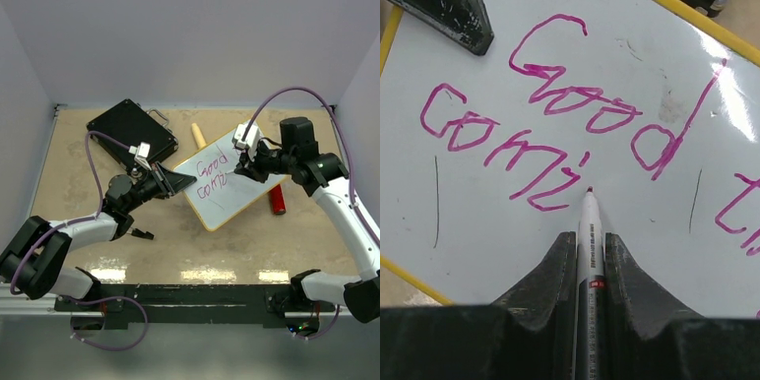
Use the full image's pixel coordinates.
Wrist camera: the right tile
The z-distance from the camera to the board at 485,239 is 0.221 meters.
The z-distance from the camera to the silver marker at 590,249 is 0.128 meters.
The z-distance from the camera to point 594,70 is 0.184 meters.
The z-distance from the camera to point 716,61 is 0.171 meters.
The z-distance from the camera to point 654,247 is 0.200 meters.
The z-distance from the camera to point 609,256 is 0.113 meters.
